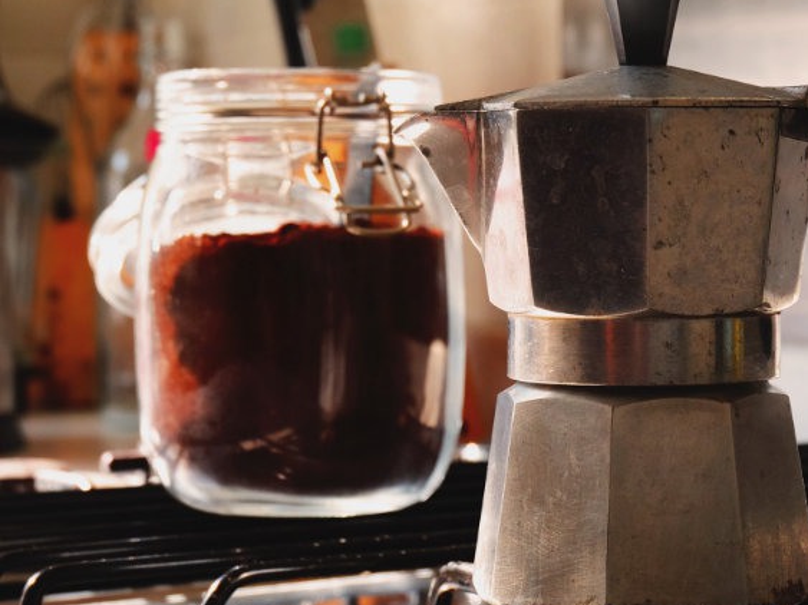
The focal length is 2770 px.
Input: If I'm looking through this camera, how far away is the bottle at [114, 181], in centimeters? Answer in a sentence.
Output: The bottle at [114, 181] is at a depth of 155.7 cm.
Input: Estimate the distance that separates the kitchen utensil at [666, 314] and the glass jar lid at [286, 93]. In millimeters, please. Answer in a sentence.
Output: A straight line from the kitchen utensil at [666, 314] to the glass jar lid at [286, 93] would be 287 mm long.
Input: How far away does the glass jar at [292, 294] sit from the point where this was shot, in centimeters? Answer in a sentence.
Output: The camera is separated from the glass jar at [292, 294] by 91.1 cm.
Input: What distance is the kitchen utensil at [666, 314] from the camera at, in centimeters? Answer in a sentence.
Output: The distance between the lens and the kitchen utensil at [666, 314] is 67.7 cm.
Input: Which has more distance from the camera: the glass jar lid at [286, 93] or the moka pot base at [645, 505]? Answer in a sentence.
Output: Between the moka pot base at [645, 505] and the glass jar lid at [286, 93], the one lying at greater depth is the glass jar lid.
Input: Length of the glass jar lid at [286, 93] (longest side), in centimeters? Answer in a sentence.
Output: A ruler laid along the glass jar lid at [286, 93] would read about 9.5 cm.
